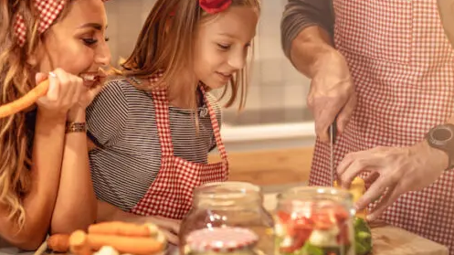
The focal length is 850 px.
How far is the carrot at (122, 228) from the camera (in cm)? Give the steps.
Edge pixels: (88, 226), (157, 230)
Actual size ≈ 8.5 cm
Apparent size = √((157 − 88)² + (230 − 226)²) = 69 px
Depth = focal length × actual size / apparent size = 850 × 8.5 / 69 = 104.7 cm
